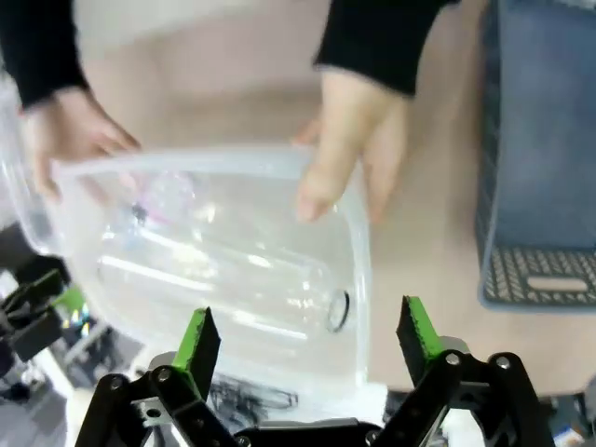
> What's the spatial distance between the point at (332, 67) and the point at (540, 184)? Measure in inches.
~12.0 in
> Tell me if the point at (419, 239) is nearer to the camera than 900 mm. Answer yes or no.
yes
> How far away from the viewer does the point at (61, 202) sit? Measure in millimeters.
The point at (61, 202) sits about 299 mm away.
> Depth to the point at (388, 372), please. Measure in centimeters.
Estimated at 52.8 cm.
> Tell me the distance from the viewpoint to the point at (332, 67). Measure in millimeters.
Close to 191 mm.
